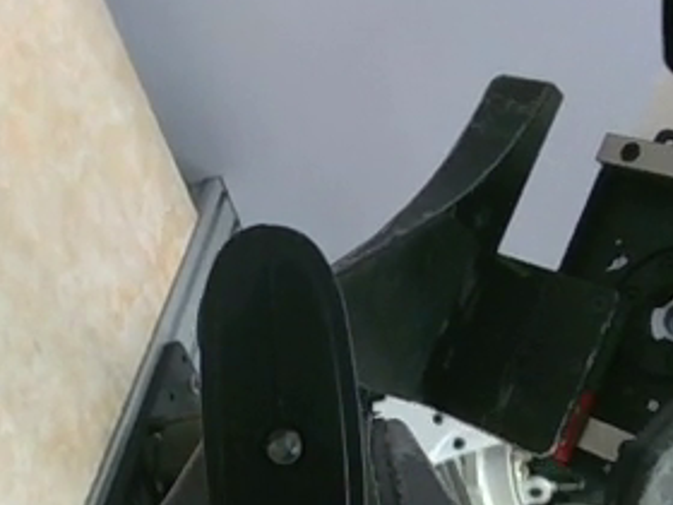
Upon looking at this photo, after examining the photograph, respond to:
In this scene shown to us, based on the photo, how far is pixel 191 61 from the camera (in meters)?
0.842

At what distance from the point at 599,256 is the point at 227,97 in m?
0.592

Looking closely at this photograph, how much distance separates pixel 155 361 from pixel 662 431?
0.543 m

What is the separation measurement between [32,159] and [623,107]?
465 millimetres

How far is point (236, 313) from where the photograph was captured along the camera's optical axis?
98 mm

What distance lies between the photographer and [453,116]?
2.779 ft

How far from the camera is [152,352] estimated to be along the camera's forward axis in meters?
0.698

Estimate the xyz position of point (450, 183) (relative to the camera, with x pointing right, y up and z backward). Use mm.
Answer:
(31, 19, -291)

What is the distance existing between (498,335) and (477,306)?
1.1 centimetres

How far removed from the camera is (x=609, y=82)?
32.17 inches

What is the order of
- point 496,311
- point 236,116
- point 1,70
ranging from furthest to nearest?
point 236,116, point 1,70, point 496,311

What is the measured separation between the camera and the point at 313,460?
0.098 meters

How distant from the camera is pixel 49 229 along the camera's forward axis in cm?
60.1

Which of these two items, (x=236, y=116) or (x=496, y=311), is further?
(x=236, y=116)

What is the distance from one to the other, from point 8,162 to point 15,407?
13.9cm

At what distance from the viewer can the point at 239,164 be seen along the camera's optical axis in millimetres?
890

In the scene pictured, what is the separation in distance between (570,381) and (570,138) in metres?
0.595

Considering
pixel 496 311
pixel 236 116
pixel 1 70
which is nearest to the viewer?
pixel 496 311

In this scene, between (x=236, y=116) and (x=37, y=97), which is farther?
(x=236, y=116)

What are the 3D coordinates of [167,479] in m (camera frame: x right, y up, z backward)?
(-0.104, -0.140, -0.628)

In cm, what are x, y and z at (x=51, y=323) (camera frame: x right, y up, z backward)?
(-16.1, -4.0, -58.1)

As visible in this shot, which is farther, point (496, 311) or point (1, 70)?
point (1, 70)

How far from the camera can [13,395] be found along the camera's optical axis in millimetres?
529
